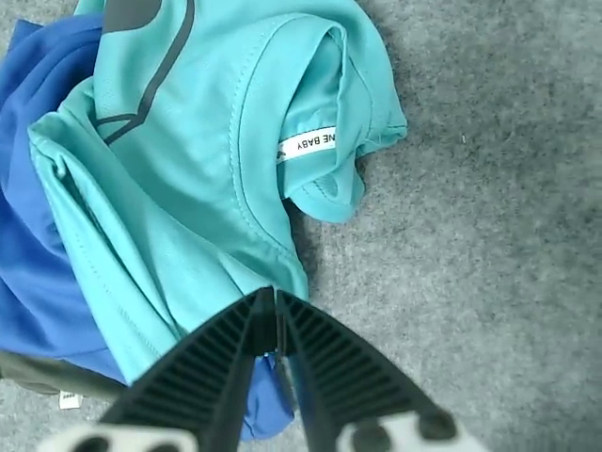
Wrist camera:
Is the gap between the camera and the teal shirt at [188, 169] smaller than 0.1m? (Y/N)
N
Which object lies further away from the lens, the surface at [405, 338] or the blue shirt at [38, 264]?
the surface at [405, 338]
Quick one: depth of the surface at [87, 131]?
0.160m
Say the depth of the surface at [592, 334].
0.218m
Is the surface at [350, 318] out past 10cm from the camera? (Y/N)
Y
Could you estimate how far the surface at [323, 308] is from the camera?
0.238m
